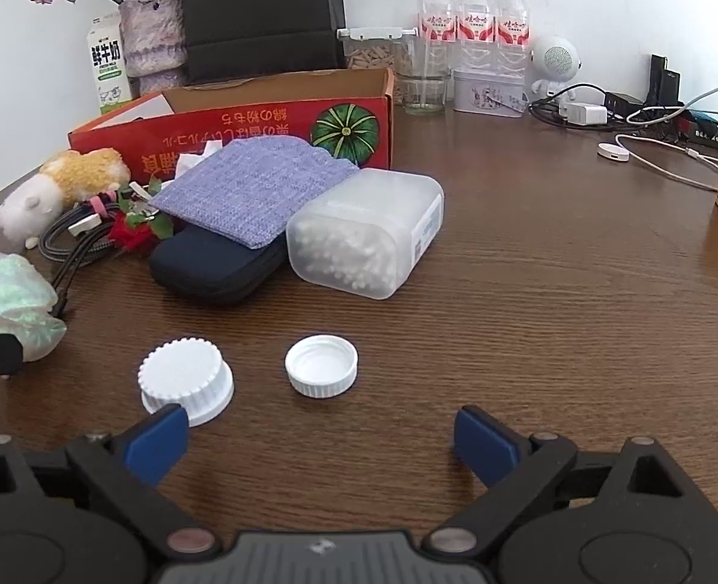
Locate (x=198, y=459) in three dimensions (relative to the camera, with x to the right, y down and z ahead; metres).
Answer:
(-0.061, 0.065, 0.156)

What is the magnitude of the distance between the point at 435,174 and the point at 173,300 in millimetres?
255

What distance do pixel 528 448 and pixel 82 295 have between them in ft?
0.891

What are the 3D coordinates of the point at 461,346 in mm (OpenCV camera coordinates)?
(48, 25, 205)

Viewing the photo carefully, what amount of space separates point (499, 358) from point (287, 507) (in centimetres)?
11.4

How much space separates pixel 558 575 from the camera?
0.045 meters

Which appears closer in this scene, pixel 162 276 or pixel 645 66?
pixel 162 276

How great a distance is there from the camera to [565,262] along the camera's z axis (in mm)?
264

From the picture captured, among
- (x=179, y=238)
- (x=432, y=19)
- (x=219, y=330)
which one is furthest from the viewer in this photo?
(x=432, y=19)

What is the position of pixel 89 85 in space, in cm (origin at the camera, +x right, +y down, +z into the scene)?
(-59.0, -46.8, 78.4)

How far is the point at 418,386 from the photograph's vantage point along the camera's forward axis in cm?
18.6

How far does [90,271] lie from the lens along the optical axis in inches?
10.85

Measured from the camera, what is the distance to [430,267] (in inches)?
10.32

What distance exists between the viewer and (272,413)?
17.6 centimetres

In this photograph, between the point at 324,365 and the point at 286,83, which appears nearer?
the point at 324,365

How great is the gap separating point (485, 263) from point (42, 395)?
0.854ft

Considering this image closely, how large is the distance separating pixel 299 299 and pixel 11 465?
0.605 feet

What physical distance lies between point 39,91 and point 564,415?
1187 mm

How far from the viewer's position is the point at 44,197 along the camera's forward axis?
1.040ft

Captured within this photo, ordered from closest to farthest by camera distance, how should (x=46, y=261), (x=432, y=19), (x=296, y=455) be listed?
1. (x=296, y=455)
2. (x=46, y=261)
3. (x=432, y=19)

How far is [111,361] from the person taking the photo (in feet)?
0.658

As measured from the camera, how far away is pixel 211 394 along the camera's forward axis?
0.557 ft

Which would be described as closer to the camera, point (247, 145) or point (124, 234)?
point (124, 234)
